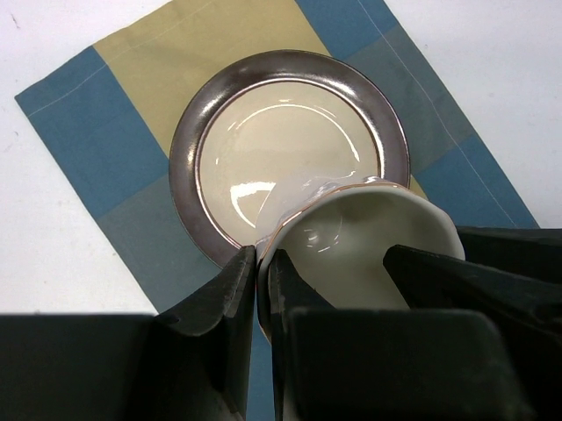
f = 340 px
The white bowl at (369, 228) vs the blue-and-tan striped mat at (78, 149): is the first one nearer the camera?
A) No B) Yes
B) Yes
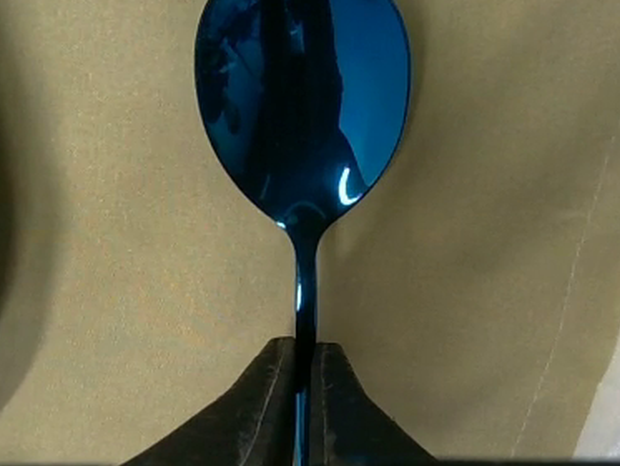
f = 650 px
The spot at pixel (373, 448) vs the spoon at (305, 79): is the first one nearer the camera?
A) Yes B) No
A) Yes
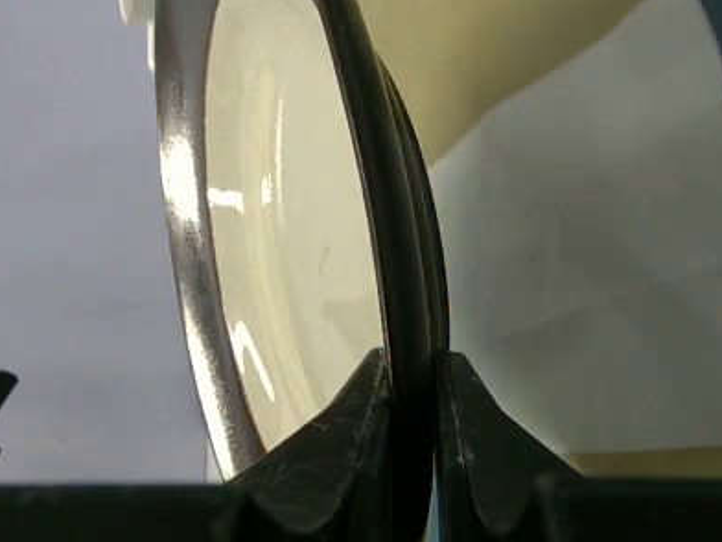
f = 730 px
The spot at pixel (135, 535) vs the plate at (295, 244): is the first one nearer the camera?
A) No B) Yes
B) Yes
